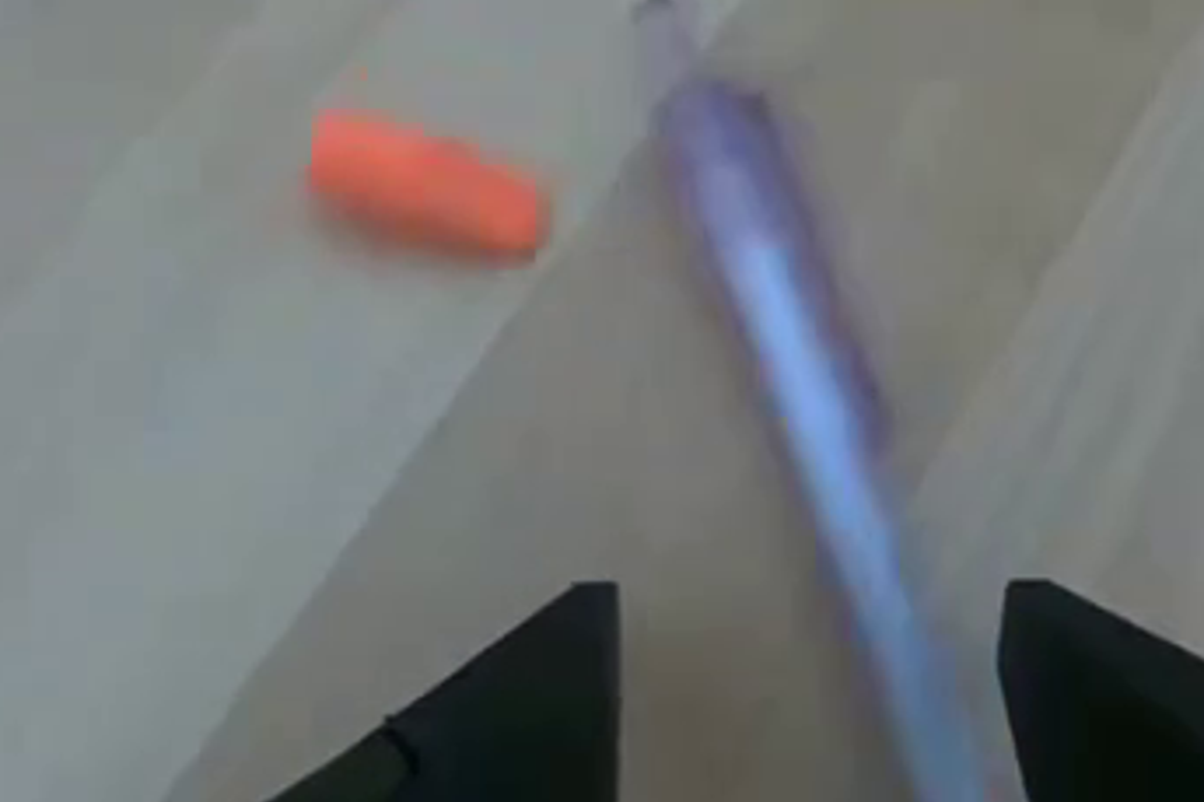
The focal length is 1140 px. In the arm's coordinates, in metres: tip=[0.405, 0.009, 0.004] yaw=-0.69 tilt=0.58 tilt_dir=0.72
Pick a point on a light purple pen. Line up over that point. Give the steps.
Light purple pen: pixel (715, 138)
Where the gripper would land: (801, 645)
Offset right in the image: about -0.009 m
Offset up in the image: about 0.057 m
Image right, in the arm's axes = (cos(yaw), sin(yaw)) = (cos(-0.69), sin(-0.69)) = (0.771, -0.637)
Image up, in the arm's axes = (-sin(yaw), cos(yaw)) = (0.637, 0.771)
Move = offset right * image right + offset up * image up = -0.009 * (0.771, -0.637) + 0.057 * (0.637, 0.771) = (0.029, 0.050) m
Target = tip + move = (0.405, 0.009) + (0.029, 0.050) = (0.434, 0.059) m
Distance to move = sqrt(0.029^2 + 0.050^2) = 0.058 m
Lined up to begin with (within 0.02 m)? 0.058 >= 0.02, so no
